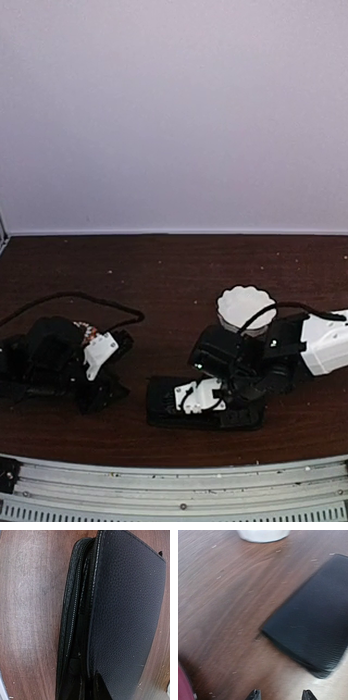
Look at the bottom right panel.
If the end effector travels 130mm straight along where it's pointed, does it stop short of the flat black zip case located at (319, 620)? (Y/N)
N
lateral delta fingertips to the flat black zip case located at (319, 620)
right 4.9cm
